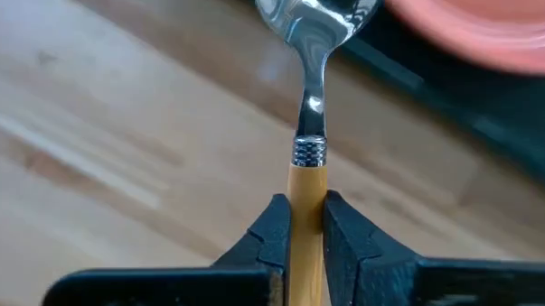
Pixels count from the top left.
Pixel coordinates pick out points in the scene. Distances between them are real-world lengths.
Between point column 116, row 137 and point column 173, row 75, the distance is 0.05 m.
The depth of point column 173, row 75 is 0.18 m.
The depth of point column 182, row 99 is 0.18 m.
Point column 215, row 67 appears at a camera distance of 0.18 m.
